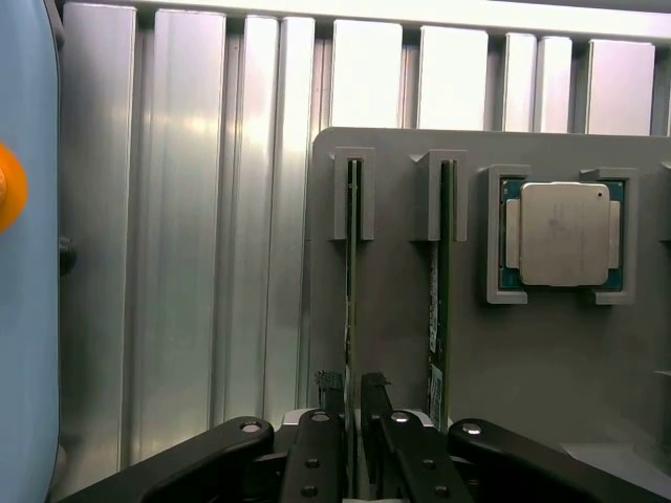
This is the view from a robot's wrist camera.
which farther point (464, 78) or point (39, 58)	point (464, 78)
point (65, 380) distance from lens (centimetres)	18.3
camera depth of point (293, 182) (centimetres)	18.7
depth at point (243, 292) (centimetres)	18.7
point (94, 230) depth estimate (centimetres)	18.3
